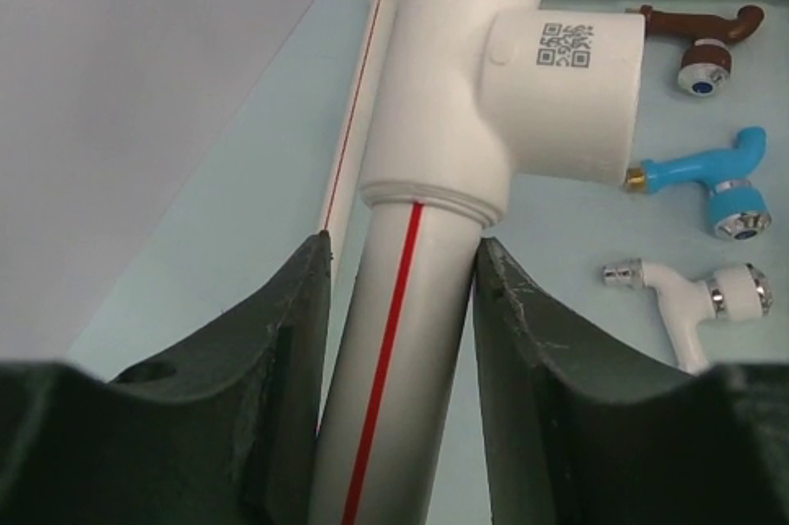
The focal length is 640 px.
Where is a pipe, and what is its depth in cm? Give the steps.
Pixel: (396, 357)
Endpoints: (334, 376), (447, 399)
Apparent size = √((447 − 334)² + (399 − 376)²) = 115 px
Actual size ≈ 2.3 cm
Distance = focal length × actual size / apparent size = 640 × 2.3 / 115 = 12.8 cm
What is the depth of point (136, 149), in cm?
55.7
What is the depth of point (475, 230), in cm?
13.5
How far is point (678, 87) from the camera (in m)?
0.524
